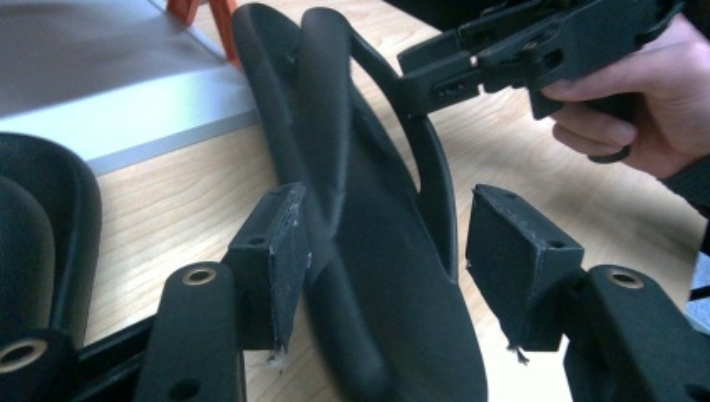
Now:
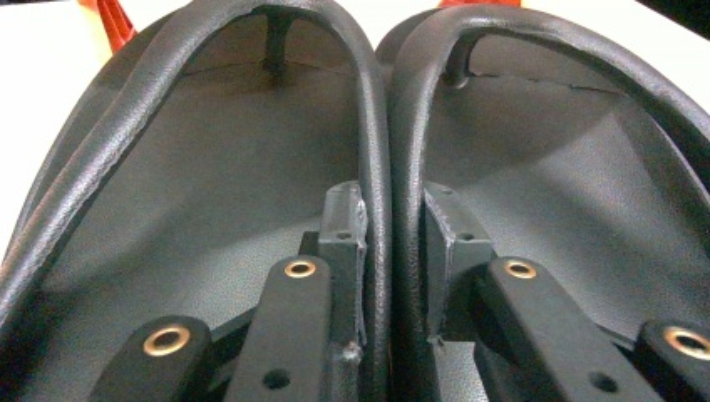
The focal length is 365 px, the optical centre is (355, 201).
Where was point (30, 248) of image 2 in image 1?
out of view
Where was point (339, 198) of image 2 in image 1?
moved
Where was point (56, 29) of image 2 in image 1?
out of view
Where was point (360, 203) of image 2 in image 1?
moved
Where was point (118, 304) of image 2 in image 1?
out of view
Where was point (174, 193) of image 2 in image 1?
out of view
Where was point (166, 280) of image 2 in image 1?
out of view
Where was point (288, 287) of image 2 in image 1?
on the gripper
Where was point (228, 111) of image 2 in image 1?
out of view
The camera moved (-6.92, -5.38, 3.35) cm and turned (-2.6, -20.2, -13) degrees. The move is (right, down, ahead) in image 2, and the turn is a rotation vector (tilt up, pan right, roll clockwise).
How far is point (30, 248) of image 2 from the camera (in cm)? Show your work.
In image 1: out of view, so can't triangulate
Estimated depth: about 8.4 cm
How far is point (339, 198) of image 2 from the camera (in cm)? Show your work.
In image 1: it moved, so can't triangulate
Estimated depth: about 9.6 cm
